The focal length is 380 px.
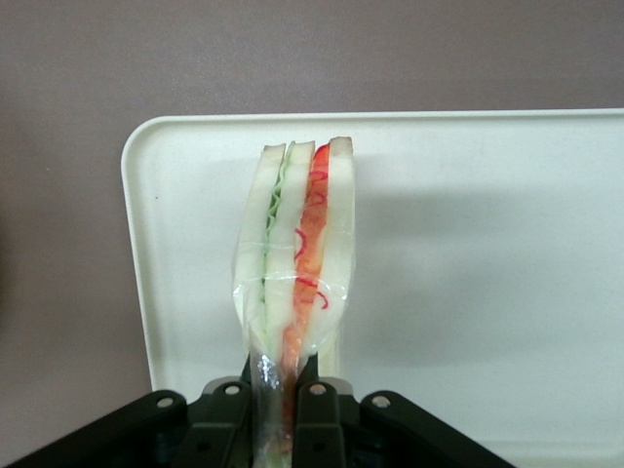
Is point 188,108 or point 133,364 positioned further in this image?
point 133,364

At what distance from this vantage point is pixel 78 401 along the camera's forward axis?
0.989 ft

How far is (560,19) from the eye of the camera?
0.222m

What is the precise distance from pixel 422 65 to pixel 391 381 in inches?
8.69

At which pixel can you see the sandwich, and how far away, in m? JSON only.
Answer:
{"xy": [297, 263], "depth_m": 0.143}

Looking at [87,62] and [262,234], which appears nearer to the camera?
[262,234]

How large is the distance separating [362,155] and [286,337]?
0.489 ft

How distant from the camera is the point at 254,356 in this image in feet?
0.431

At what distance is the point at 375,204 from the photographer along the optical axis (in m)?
0.252

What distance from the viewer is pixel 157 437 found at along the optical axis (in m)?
0.101

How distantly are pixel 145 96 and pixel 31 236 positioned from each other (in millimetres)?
133

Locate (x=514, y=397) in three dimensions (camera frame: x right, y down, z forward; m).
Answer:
(0.152, 0.120, 0.286)

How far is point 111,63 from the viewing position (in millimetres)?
238

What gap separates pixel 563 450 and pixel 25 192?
1.457ft

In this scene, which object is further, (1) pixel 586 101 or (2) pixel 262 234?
(1) pixel 586 101

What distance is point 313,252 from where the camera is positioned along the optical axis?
0.475 feet

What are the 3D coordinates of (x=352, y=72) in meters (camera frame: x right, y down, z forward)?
(0.023, -0.103, 0.233)

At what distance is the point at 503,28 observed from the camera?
22.4cm

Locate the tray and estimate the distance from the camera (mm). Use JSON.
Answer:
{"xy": [487, 245], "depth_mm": 257}
